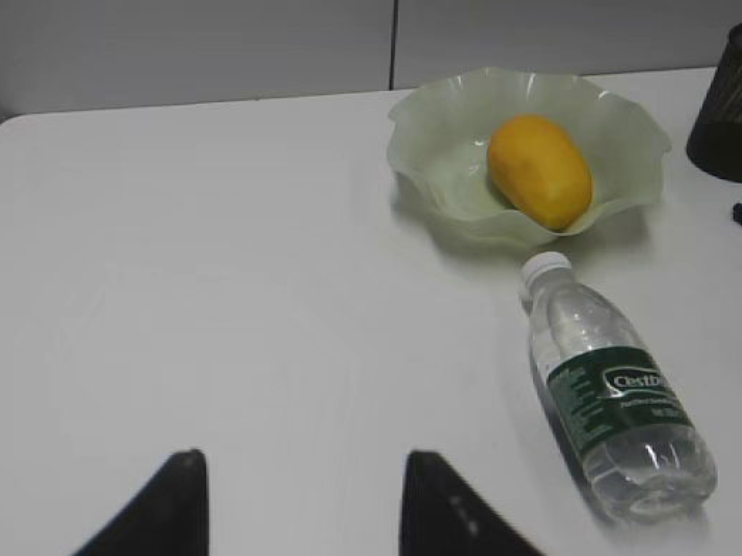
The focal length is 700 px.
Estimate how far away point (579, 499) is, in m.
0.383
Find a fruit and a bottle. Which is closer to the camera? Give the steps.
Fruit: pixel (538, 168), depth ≈ 51.9 cm
Bottle: pixel (648, 467), depth ≈ 33.8 cm
Compare the depths: 33.8 < 51.9
Answer: bottle
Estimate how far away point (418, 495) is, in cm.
10.2
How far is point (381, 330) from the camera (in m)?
0.478
